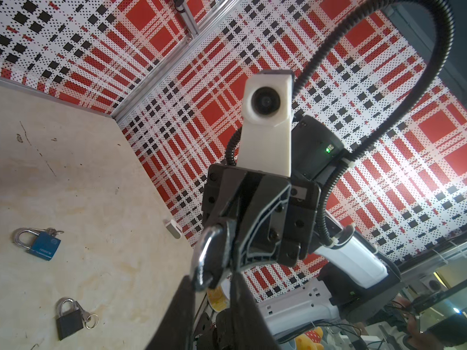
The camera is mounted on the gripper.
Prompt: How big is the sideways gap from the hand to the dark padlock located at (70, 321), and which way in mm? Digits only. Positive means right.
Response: -220

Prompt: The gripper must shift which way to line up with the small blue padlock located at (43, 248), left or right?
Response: left

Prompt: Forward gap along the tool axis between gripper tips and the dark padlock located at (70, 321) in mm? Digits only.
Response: 120

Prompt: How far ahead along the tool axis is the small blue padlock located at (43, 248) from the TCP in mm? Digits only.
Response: 185

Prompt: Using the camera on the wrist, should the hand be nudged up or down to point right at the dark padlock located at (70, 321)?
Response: down

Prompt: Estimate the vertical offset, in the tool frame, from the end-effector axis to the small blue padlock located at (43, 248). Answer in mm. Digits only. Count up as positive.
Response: -166

